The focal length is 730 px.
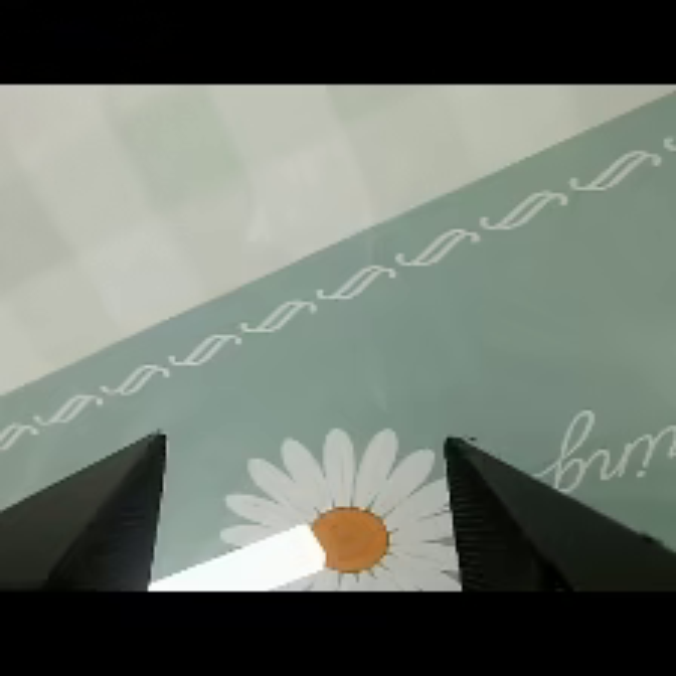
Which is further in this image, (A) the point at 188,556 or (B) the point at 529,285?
(A) the point at 188,556

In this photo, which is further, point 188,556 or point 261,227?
point 188,556

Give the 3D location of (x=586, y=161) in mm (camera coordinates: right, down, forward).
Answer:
(102, -70, 270)

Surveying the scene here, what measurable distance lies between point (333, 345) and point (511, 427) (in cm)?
8.6

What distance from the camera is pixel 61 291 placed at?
0.300 m

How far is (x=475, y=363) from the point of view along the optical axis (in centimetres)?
30.4

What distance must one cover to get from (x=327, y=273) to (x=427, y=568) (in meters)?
0.153

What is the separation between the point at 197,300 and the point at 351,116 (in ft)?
0.314

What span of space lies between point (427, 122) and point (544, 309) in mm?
89

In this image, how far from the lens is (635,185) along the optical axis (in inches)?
10.75

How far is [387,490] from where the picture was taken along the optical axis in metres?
0.329

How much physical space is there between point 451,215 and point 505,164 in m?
0.027

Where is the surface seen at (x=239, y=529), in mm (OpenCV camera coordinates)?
(-35, 85, 342)

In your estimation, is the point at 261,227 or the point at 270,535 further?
the point at 270,535

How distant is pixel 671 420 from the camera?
0.309 m

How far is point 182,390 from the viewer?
0.315 meters

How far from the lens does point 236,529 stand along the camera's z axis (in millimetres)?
342

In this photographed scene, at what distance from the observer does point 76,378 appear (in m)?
0.315

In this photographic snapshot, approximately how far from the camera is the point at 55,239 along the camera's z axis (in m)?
0.291

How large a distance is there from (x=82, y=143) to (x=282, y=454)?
0.154 metres

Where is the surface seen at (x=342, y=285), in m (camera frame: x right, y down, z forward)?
(0.011, -0.026, 0.293)
